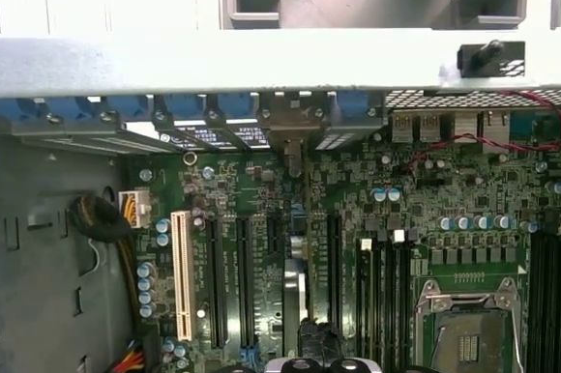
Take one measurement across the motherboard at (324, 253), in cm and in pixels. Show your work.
Actual size ≈ 27.5 cm
Edges: (137, 252), (531, 256)
Size in pixels = √((531 − 137)² + (256 − 252)²) = 394 px
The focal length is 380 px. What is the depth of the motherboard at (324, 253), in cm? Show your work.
Distance = focal length × actual size ÷ size in pixels = 380 × 27.5 ÷ 394 = 26.5 cm
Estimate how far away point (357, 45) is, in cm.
10.6
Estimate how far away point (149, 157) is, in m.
0.25
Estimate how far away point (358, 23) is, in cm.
26.3
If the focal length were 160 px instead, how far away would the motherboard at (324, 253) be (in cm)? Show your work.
Distance = focal length × actual size ÷ size in pixels = 160 × 27.5 ÷ 394 = 11.2 cm
